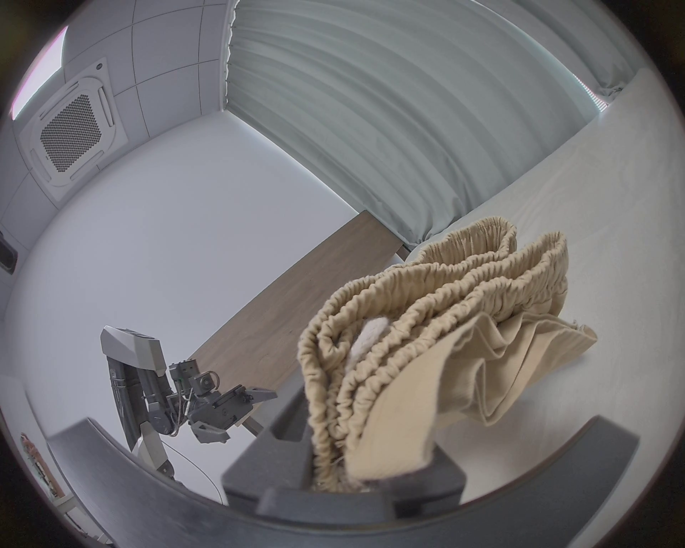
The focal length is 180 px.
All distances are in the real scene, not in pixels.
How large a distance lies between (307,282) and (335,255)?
25.0 centimetres

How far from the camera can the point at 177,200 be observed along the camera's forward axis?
0.97 metres

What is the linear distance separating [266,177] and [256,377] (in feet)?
4.44

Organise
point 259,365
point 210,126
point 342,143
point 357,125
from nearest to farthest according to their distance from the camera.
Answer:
point 259,365, point 357,125, point 342,143, point 210,126

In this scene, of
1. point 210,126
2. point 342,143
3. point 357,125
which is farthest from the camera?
point 210,126

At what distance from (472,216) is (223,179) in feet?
5.41

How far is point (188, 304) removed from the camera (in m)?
0.81

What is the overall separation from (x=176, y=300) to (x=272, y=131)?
1.51 meters

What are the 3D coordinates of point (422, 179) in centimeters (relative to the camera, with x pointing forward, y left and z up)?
(96.8, -47.9, 56.0)

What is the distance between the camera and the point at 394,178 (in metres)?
1.07

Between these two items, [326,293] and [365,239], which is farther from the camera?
[365,239]

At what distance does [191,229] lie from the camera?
95.0 centimetres

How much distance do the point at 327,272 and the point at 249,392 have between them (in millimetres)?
844

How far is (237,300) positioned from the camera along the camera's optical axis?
0.91 m

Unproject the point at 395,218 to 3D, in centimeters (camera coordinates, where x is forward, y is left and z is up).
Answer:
(125.8, -38.6, 40.2)

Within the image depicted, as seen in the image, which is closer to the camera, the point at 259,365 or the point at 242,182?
the point at 259,365

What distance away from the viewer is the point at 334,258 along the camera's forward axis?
1.12 metres

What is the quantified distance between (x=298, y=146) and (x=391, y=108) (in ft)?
2.63

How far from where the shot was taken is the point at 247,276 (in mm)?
976

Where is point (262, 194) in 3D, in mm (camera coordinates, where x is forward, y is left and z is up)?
(1201, 569, 571)

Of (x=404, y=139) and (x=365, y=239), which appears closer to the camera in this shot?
(x=404, y=139)

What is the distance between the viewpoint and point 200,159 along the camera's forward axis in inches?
44.72

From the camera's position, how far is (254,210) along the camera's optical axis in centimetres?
114.3
